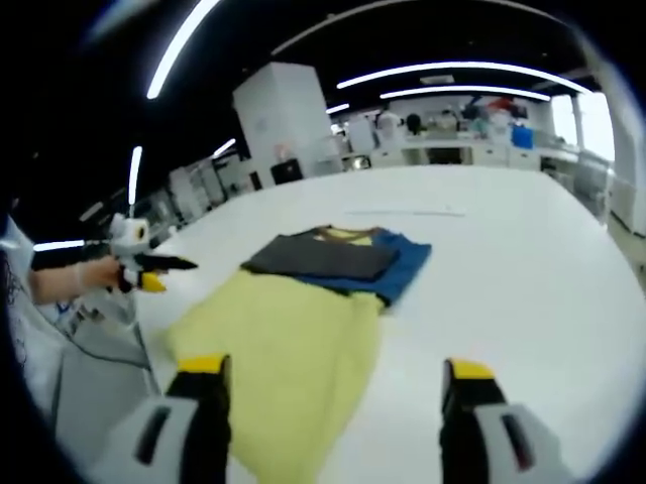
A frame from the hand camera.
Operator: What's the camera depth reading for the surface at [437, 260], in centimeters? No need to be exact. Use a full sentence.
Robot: Seen from the camera, the surface at [437, 260] lies at a depth of 29 cm.
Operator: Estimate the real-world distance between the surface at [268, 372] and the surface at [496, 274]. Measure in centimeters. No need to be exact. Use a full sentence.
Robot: Between the surface at [268, 372] and the surface at [496, 274], the distance is 31 cm.
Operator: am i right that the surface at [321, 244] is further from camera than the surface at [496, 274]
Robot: yes
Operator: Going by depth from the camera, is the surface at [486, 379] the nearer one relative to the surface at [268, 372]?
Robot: yes
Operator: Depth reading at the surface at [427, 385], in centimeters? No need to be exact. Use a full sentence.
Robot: The surface at [427, 385] has a depth from the camera of 15 cm.
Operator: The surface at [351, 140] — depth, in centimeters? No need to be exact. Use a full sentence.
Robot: The camera is separated from the surface at [351, 140] by 225 cm.
